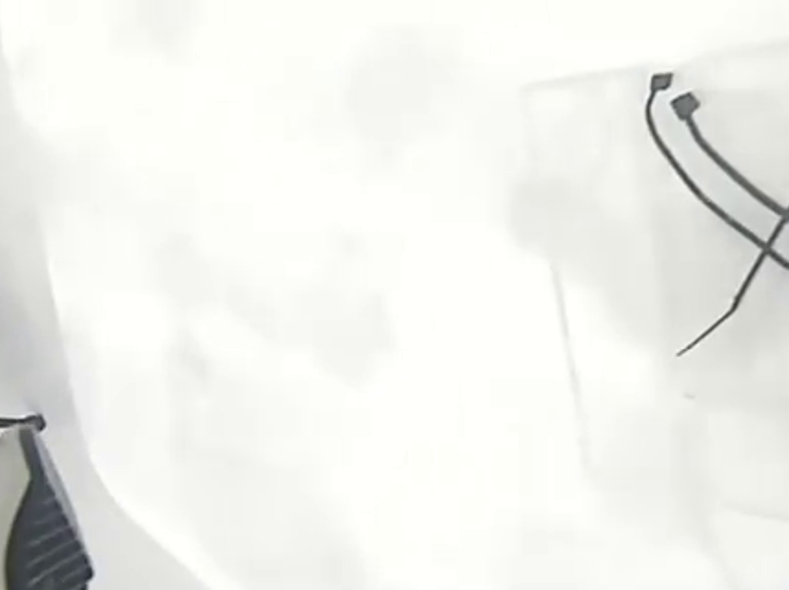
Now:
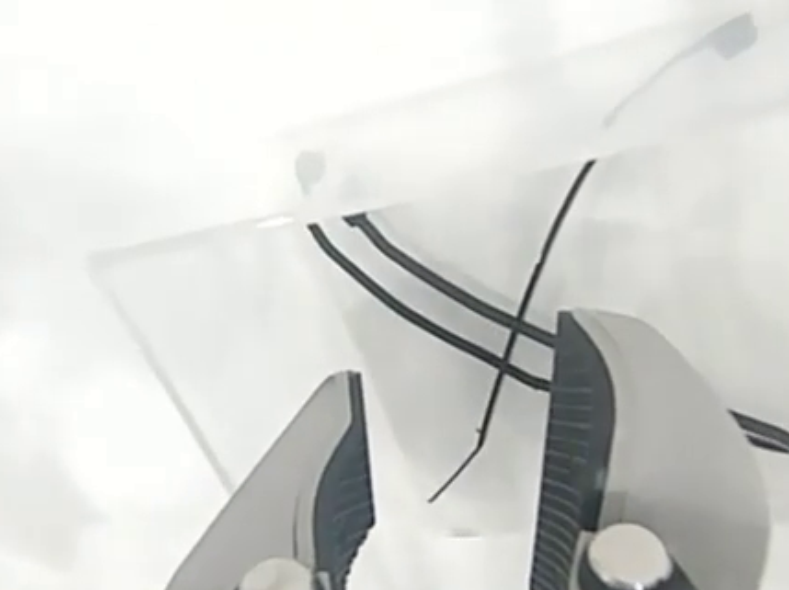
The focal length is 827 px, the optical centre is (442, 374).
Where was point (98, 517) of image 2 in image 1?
[400, 349]
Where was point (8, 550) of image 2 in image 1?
[320, 368]
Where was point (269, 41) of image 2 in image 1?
out of view
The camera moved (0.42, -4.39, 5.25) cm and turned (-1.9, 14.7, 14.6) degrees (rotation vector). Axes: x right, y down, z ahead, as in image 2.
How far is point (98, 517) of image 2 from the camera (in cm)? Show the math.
Same point in image 1: (400, 349)
Lens distortion: small
Corrected for the turn = (400, 349) rotated by (1.9, -14.7, -14.6) degrees = (173, 360)
Disparity in y = 360 - 517 = -157 px
Pixels from centre = 360 - 374 = -14 px
Depth = (focal length * move down - pixels from centre * move ahead) / disparity = (827 * (-4.39) - (-14) * 5.25) / (-157) = (-3630.53 - (-73.5)) / (-157) = -3557.03 / (-157) = 22.7 cm
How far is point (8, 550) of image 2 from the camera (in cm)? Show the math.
Same point in image 1: (320, 368)
Lens distortion: small
Corrected for the turn = (320, 368) rotated by (1.9, -14.7, -14.6) degrees = (91, 401)
Disparity in y = 401 - 550 = -149 px
Pixels from centre = 401 - 374 = 27 px
Depth = (focal length * move down - pixels from centre * move ahead) / disparity = (827 * (-4.39) - 27 * 5.25) / (-149) = (-3630.53 - 141.75) / (-149) = -3772.28 / (-149) = 25.3 cm
